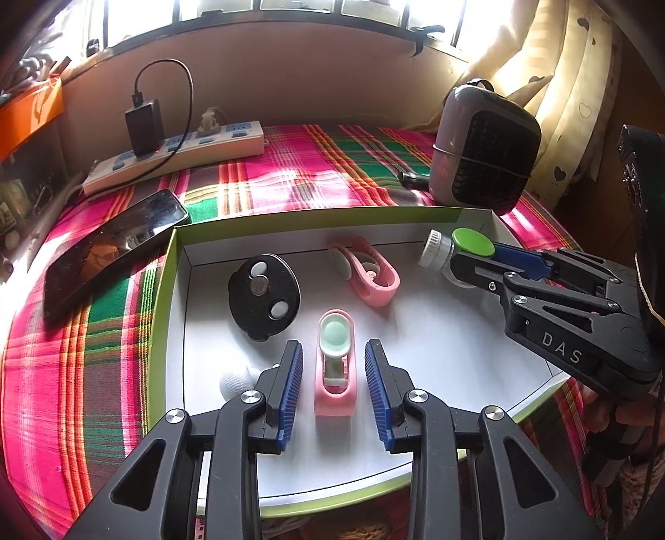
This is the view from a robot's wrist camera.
Is the power strip @ (179, 156) nearer the camera than the white-capped vial @ (434, 247) is? Answer yes or no.
No.

What's the front-to-back distance from the black disc @ (264, 297) to the phone @ (112, 245), relative to the camera?
0.8in.

Estimate the distance between the camera and the green-rimmed white tray @ (291, 218).
5.8in.

Determine whether the small white ball @ (235, 380) is positioned at a distance of less than 2in from the camera. Answer yes or no.
No.

Depth estimate for the spot at pixel (221, 401), please.
4.2in.

